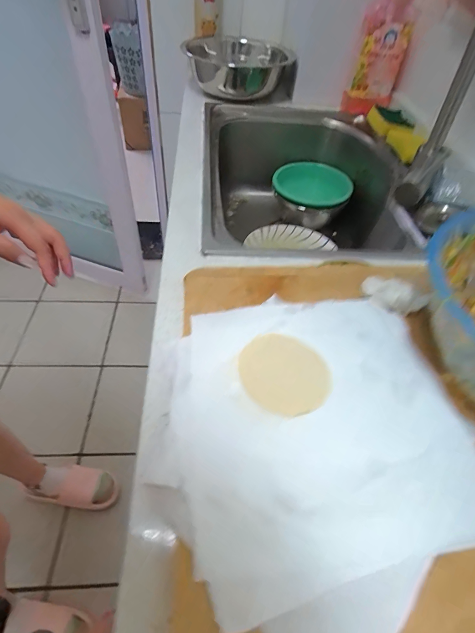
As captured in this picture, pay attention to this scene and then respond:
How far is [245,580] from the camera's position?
0.692ft

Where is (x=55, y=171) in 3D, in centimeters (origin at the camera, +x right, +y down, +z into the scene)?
(-56.2, -45.0, 105.3)

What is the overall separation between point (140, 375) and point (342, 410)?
98.2cm

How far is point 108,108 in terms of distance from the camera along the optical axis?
0.86 meters

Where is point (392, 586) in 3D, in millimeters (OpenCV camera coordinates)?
(96, 168, 211)

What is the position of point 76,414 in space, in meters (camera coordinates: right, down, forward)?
(-0.530, 0.323, 1.121)

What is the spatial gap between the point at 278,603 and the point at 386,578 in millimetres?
70

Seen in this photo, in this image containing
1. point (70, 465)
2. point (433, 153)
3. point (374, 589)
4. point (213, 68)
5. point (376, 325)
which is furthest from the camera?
point (70, 465)

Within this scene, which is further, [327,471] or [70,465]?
[70,465]

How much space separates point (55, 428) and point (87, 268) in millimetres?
634

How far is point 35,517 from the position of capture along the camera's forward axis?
89.3 cm

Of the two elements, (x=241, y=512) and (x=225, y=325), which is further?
(x=225, y=325)

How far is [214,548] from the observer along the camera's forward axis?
22.2 centimetres

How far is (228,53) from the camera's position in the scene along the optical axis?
85.4cm

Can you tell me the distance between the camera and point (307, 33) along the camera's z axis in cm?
86.7

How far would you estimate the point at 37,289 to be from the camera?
55.11 inches

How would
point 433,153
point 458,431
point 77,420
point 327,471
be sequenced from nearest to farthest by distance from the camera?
point 327,471 → point 458,431 → point 433,153 → point 77,420

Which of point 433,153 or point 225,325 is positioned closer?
point 225,325

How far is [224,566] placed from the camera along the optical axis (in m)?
0.21

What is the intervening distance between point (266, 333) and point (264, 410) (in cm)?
7.9

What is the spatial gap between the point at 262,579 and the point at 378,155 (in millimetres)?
780

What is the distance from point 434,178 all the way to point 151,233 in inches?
49.56

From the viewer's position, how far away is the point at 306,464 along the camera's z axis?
10.18 inches
